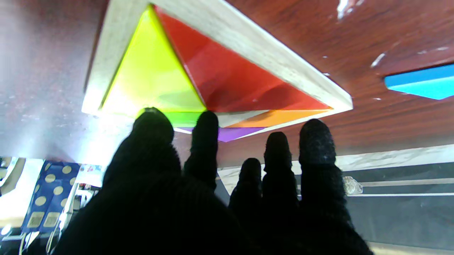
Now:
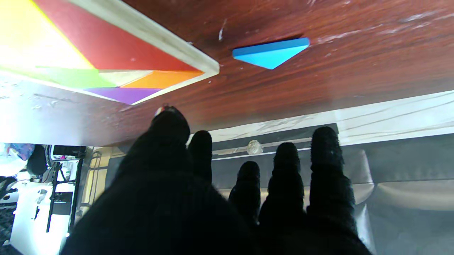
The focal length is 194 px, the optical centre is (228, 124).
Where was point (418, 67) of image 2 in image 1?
out of view
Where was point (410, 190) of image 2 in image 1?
out of view
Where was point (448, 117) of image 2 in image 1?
out of view
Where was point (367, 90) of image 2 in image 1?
out of view
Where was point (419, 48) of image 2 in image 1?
out of view
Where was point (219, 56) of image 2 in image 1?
[357, 86]
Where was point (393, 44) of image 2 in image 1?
out of view
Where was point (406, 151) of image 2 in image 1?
out of view
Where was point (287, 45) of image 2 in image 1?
out of view
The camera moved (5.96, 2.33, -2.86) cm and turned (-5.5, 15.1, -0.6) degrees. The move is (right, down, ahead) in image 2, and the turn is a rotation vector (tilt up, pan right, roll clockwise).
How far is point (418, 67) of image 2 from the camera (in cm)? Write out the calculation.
Match in image 1: out of view, so can't triangulate
Depth ≈ 20.2 cm
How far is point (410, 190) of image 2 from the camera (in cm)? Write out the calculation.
Match in image 1: out of view, so can't triangulate
Depth ≈ 35.2 cm
